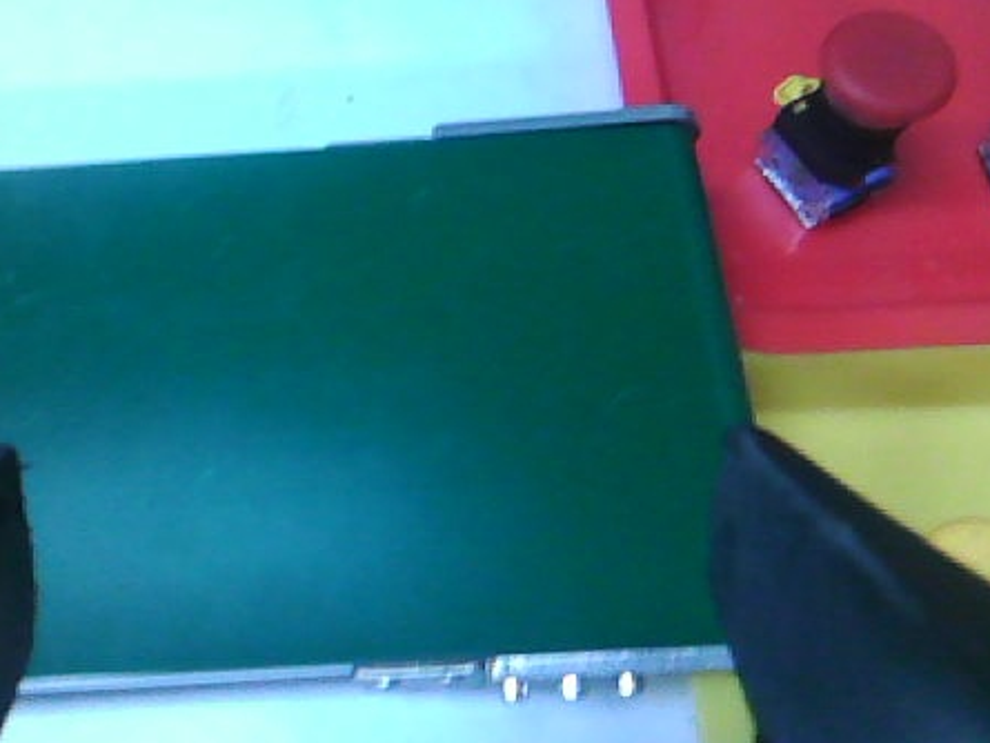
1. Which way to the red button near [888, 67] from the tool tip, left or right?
right
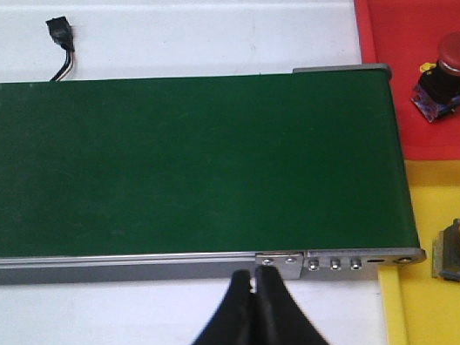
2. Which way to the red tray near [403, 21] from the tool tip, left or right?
right
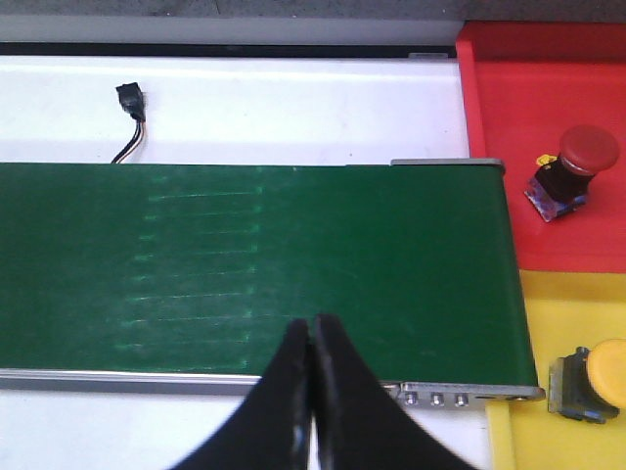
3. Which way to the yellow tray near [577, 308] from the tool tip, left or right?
right
